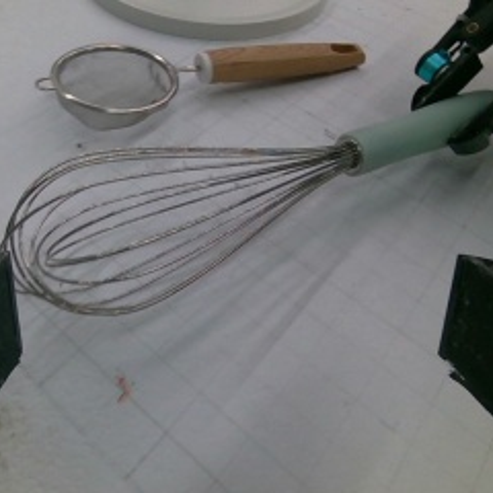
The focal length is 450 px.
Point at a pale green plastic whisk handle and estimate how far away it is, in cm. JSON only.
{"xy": [415, 134], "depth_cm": 22.0}
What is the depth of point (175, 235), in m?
0.22
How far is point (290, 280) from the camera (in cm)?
20.7
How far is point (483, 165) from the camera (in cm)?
26.0
